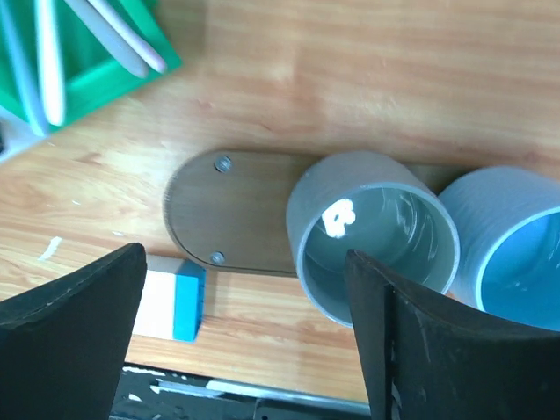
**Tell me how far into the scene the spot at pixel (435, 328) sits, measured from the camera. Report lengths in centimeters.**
7.5 centimeters.

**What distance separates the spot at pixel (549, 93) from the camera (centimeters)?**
29.4 centimeters.

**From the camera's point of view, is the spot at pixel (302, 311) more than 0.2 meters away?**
Yep.

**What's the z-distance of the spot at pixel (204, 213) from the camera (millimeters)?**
300 millimeters.

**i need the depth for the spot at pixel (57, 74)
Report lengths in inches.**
9.7 inches.

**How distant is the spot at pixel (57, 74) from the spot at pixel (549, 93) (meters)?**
0.358 meters.

